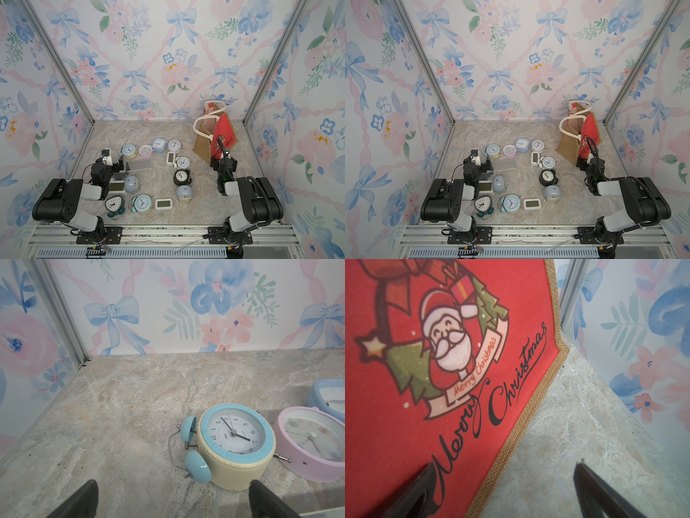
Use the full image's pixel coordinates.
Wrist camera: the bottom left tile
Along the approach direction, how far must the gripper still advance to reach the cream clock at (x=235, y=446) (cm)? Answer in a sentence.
Looking down the gripper's axis, the fingertips are behind the cream clock at (x=235, y=446) by 6.2 centimeters.

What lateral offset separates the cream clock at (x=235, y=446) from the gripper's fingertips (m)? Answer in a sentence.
Measured sideways from the fingers, the position of the cream clock at (x=235, y=446) is 0.063 meters to the right.

